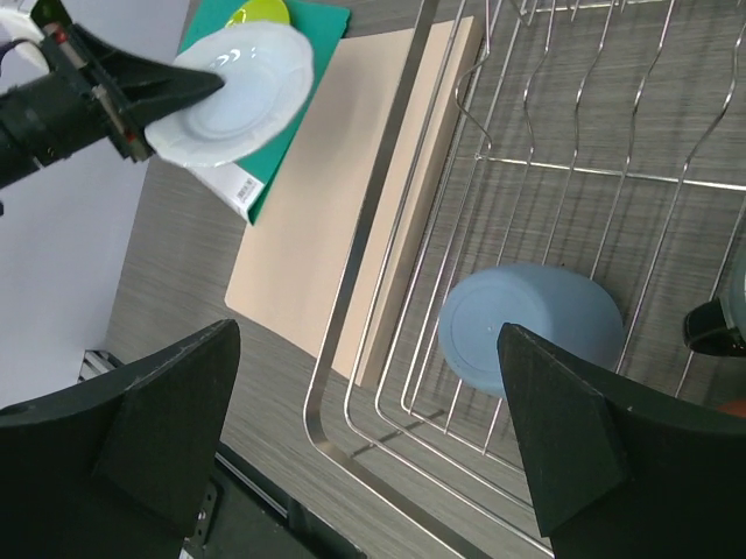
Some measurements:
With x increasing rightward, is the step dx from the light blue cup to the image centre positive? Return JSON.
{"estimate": "no"}
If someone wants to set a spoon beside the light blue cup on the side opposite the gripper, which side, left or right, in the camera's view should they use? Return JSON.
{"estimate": "right"}
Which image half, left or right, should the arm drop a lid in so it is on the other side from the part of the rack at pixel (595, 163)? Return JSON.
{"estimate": "left"}
